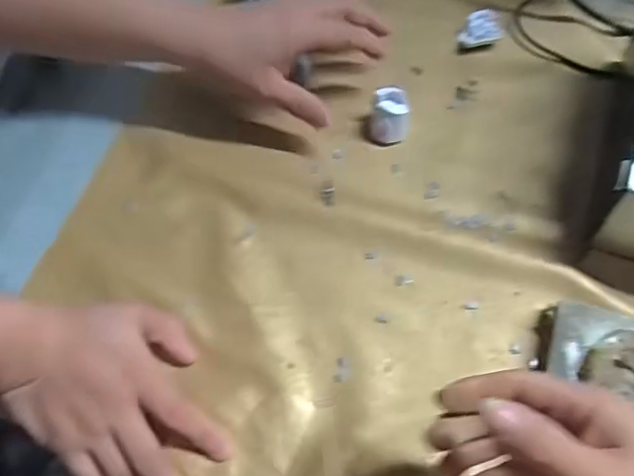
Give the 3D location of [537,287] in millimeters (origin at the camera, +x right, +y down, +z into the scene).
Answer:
(153, 35, 413)

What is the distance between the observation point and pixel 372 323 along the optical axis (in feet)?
1.341

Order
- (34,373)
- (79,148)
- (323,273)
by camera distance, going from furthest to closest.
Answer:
(79,148), (323,273), (34,373)

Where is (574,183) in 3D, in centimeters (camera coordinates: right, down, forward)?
(19.9, -4.2, 46.1)

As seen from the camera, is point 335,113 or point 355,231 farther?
point 335,113

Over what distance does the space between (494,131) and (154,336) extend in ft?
1.021

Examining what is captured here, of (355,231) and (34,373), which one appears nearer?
(34,373)

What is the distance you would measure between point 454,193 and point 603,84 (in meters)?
0.172

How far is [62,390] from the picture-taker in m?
0.360

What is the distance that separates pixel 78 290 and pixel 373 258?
215 mm

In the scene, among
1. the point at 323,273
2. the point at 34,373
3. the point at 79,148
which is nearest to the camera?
the point at 34,373

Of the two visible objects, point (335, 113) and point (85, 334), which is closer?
point (85, 334)

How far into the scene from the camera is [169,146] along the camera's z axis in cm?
48.7

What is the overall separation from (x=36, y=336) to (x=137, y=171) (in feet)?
0.536

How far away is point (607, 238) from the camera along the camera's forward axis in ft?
1.342

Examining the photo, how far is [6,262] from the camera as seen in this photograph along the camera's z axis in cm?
43.8

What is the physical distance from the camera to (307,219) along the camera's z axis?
1.474 ft

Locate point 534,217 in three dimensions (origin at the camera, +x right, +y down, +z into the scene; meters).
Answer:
(0.164, -0.015, 0.450)

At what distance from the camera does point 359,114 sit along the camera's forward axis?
50.3 centimetres

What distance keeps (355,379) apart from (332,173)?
16.7 centimetres

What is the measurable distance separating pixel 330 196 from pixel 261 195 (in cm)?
5.3

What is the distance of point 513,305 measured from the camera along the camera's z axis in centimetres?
41.0

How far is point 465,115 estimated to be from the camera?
1.636 ft
